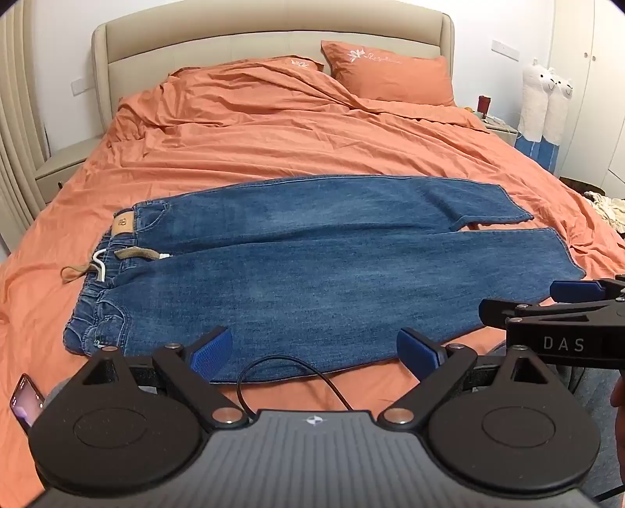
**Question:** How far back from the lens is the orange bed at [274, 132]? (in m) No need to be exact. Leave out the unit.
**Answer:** 0.83

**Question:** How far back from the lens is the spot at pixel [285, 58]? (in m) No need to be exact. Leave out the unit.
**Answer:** 1.09

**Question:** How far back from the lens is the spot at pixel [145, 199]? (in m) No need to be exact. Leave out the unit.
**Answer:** 0.55

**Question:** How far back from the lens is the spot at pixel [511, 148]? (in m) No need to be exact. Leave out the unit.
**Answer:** 0.96

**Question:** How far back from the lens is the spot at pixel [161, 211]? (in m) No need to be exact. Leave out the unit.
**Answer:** 0.50

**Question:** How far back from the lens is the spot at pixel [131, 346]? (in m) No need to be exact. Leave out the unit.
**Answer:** 0.28

